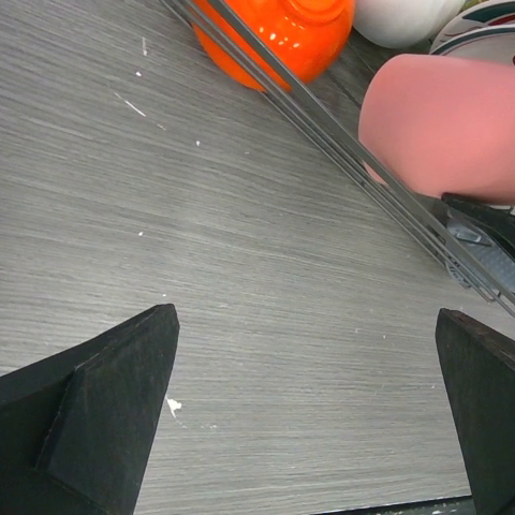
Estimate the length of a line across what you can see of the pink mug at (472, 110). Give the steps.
Real size ≈ 7.0 cm
Endpoints: (462, 194), (479, 60)
Size in pixels = √((479 − 462)² + (194 − 60)²) = 135 px
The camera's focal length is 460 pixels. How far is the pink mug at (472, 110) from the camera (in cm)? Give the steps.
Depth = focal length × real size ÷ size in pixels = 460 × 7.0 ÷ 135 = 23.9 cm
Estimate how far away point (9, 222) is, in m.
0.268
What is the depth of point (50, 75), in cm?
26.9
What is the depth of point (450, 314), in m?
0.137
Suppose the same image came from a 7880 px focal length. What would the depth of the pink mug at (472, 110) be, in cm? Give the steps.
Depth = focal length × real size ÷ size in pixels = 7880 × 7.0 ÷ 135 = 408.6 cm
